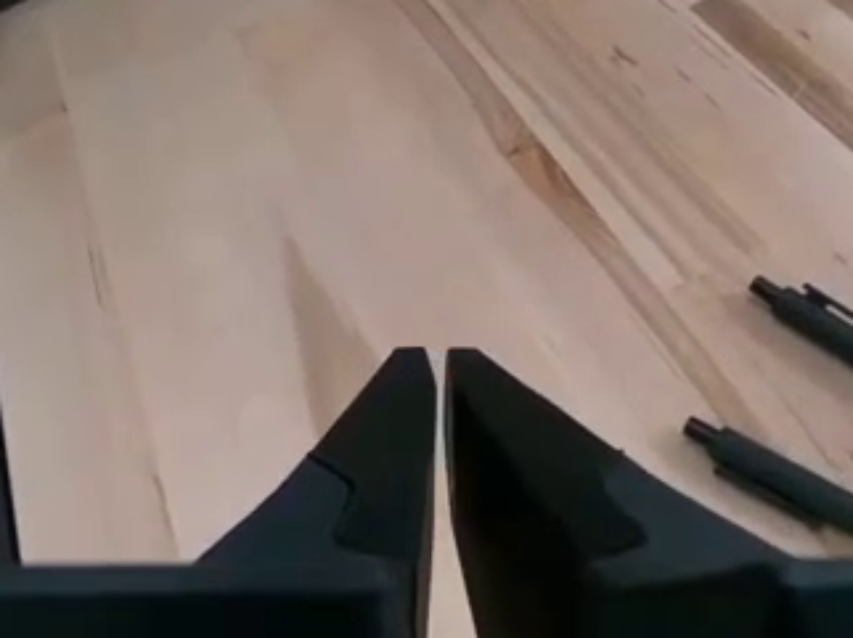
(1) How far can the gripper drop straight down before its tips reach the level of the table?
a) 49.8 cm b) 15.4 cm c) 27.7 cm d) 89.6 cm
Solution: b) 15.4 cm
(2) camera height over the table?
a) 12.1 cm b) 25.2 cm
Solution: b) 25.2 cm
